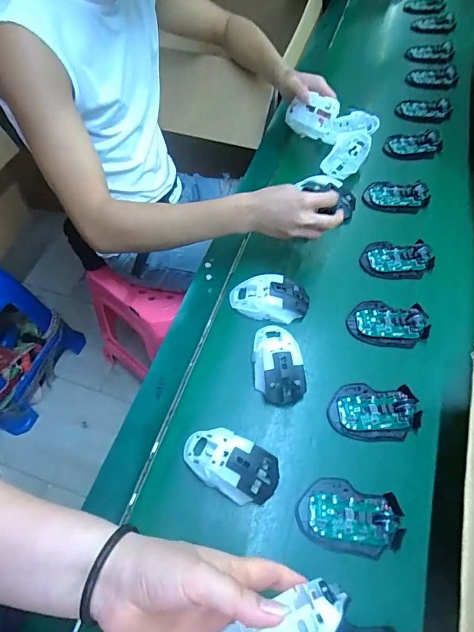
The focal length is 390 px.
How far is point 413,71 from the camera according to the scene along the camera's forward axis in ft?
3.104

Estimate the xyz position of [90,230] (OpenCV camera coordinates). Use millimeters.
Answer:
(-225, -130, 604)

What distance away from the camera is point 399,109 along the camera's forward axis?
85.1cm

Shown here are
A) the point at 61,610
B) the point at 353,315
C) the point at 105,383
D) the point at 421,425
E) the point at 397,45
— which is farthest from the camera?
the point at 105,383

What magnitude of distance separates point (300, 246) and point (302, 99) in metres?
0.262

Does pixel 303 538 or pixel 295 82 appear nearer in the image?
pixel 303 538

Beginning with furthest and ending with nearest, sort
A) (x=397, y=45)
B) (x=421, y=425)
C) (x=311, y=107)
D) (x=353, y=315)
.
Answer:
(x=397, y=45)
(x=311, y=107)
(x=353, y=315)
(x=421, y=425)

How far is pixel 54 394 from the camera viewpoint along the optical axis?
133.4 centimetres

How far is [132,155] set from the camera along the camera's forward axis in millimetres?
751

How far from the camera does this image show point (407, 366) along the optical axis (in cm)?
55.7

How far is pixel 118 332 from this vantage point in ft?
4.322

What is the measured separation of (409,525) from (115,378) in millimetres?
1080

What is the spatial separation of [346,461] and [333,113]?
56.3cm

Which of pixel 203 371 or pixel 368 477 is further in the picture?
pixel 203 371

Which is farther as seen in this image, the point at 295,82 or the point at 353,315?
the point at 295,82

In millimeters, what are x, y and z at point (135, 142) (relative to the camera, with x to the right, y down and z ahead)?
(-192, -329, 749)

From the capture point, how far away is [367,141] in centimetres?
76.1

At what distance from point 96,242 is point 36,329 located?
74.0 centimetres

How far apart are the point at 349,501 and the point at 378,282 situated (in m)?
0.330

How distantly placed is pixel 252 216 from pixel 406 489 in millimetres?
395

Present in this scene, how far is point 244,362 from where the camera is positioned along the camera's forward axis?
552 millimetres

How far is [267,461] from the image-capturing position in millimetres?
473

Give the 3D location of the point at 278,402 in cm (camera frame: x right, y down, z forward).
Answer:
(5.5, 11.5, 52.0)
